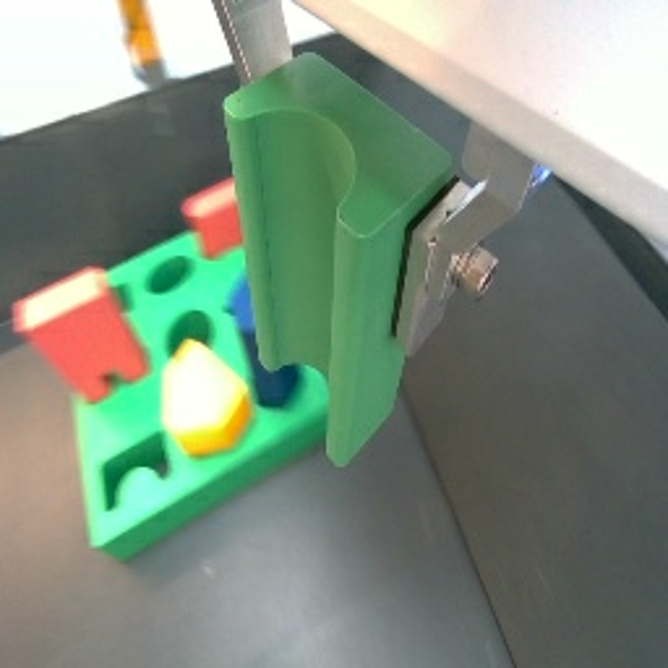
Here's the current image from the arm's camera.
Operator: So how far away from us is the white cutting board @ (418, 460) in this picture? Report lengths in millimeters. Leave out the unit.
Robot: Not in the image
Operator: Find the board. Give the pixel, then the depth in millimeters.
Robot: (126, 502), 358 millimeters
